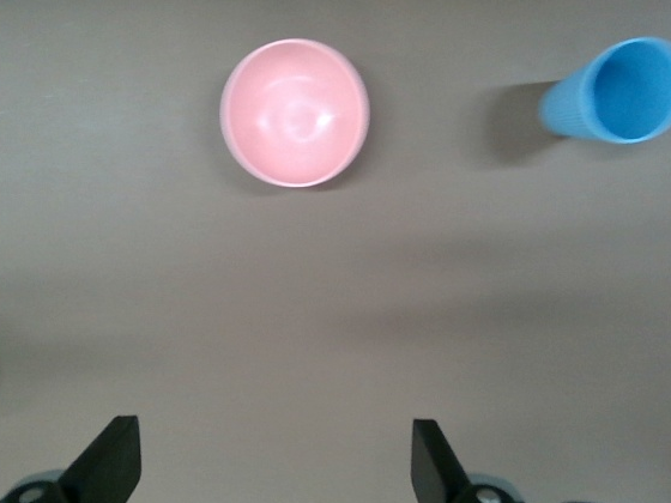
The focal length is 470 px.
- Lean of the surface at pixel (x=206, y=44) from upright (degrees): 90
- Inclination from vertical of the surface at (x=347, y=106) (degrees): 40
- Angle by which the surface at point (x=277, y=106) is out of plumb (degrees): 71
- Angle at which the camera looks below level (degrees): 80
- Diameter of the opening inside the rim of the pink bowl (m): 0.128
